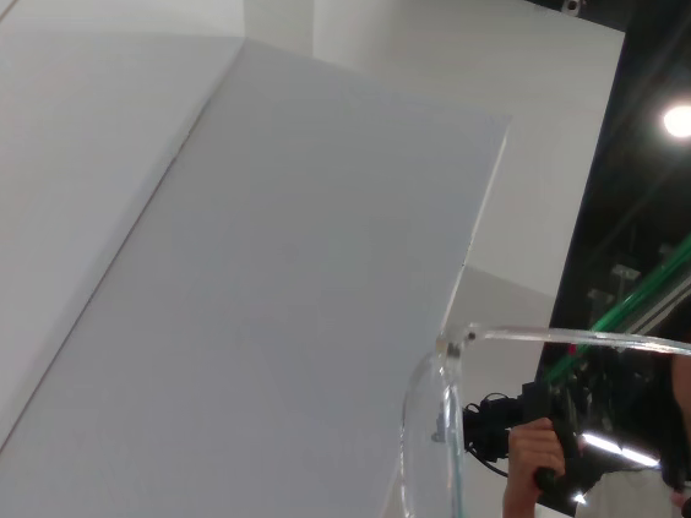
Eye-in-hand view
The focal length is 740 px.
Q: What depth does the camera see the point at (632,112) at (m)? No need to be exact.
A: I'd say 3.16 metres.
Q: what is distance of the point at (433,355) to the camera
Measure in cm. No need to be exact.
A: Around 81 centimetres.
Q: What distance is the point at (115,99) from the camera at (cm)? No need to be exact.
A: Its depth is about 71 centimetres.
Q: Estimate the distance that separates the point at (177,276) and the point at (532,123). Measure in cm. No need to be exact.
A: Around 153 centimetres, point to point.
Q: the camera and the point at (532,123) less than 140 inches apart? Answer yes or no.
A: Yes
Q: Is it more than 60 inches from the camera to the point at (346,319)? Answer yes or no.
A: No
